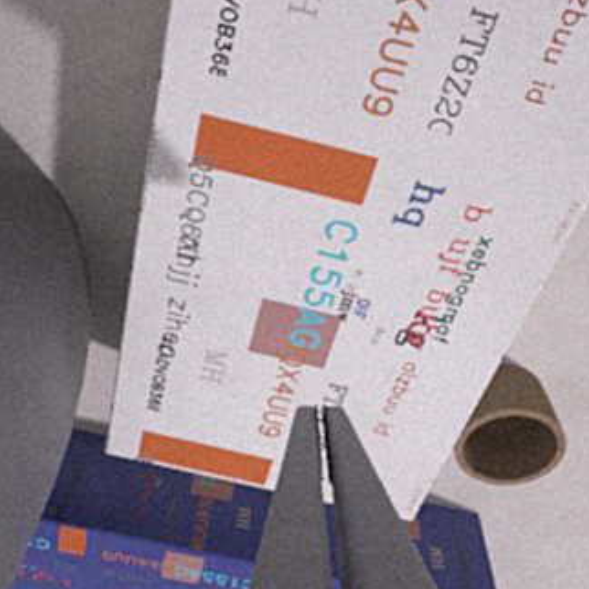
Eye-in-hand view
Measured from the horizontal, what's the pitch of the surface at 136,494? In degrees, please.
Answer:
90°.
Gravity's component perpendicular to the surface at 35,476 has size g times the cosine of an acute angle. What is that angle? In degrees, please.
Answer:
89°.
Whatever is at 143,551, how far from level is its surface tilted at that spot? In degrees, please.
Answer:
1°.
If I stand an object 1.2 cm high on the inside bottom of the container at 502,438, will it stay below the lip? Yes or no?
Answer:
Yes.
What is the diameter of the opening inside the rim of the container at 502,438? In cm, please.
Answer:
3.4 cm.
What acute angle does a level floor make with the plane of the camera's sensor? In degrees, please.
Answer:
35°.
